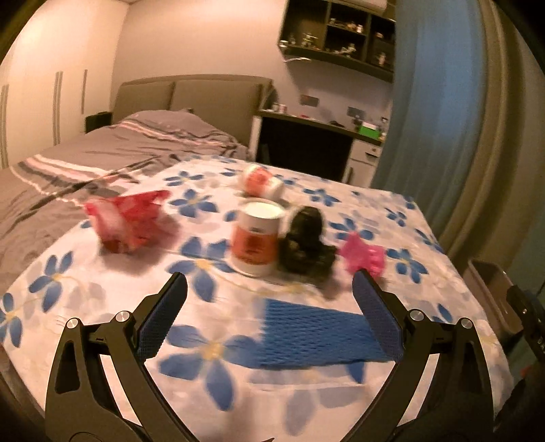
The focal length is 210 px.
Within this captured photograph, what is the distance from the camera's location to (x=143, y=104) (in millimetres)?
1613

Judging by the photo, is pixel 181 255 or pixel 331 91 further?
pixel 331 91

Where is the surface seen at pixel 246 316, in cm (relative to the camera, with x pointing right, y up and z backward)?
(-2.6, -10.6, -20.3)

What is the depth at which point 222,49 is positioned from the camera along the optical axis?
59.09 inches

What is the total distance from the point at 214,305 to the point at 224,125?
1.650m

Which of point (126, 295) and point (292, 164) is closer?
point (126, 295)

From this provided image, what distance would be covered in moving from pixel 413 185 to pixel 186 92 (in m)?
1.936

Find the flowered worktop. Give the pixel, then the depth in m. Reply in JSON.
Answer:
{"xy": [102, 306], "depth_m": 0.158}

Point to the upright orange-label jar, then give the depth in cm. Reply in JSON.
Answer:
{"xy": [255, 238], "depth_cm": 23.4}

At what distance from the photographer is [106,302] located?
6.45 inches

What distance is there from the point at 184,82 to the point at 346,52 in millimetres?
1503

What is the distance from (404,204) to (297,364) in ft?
2.019

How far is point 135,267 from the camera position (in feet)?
0.729

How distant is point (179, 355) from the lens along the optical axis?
14.6 cm

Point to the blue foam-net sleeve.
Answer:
[320, 332]

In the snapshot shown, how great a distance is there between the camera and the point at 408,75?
0.835m

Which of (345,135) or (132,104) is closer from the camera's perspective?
(345,135)

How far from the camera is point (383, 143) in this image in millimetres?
1203

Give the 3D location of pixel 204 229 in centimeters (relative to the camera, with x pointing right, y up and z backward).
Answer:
(-10.7, -2.0, -32.4)

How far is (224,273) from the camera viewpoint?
252 mm
